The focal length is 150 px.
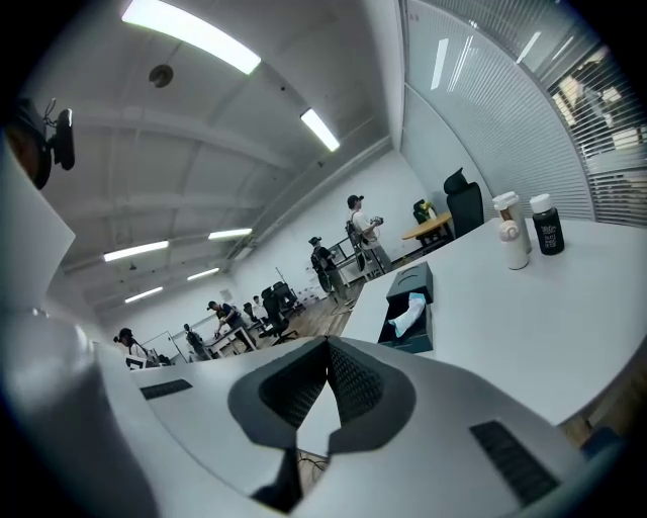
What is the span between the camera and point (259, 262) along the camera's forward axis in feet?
17.50

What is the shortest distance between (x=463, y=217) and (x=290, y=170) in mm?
3880

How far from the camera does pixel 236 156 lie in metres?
2.34

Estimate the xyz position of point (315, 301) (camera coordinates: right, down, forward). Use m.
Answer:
(-0.334, 1.312, 4.688)

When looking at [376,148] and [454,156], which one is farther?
[376,148]

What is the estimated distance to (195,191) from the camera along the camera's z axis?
94.16 inches

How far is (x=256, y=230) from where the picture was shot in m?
4.68

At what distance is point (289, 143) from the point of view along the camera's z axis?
2.75m

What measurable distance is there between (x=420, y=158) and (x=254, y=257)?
576.2 cm

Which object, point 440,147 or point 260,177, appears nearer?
point 440,147

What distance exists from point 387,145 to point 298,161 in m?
2.32

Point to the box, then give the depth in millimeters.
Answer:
(409, 309), 403 millimeters

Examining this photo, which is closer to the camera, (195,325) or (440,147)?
(440,147)

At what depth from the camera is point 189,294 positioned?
4.31 m

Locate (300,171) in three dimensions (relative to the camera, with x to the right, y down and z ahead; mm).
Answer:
(-713, -2460, 3836)

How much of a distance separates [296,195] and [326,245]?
64.41 inches

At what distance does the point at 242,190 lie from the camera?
326.0cm

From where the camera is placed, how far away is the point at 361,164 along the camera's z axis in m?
3.56
